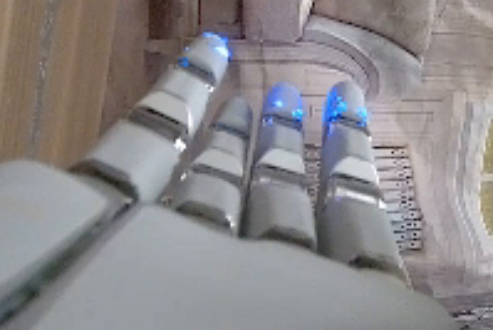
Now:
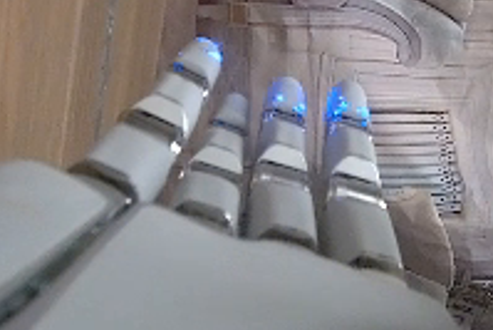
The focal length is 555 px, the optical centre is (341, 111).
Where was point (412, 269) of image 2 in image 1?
hidden
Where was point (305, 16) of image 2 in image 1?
[259, 50]
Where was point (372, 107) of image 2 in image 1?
hidden
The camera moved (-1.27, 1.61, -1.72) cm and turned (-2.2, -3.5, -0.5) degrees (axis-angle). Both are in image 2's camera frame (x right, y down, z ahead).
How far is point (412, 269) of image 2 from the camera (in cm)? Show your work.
In image 1: hidden, so can't triangulate
Depth by eye ≈ 79.5 cm
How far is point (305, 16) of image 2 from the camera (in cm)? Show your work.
In image 1: (259, 50)
Lens distortion: small, but non-square pixels can throw off triangulation
Depth by eye ≈ 67.1 cm
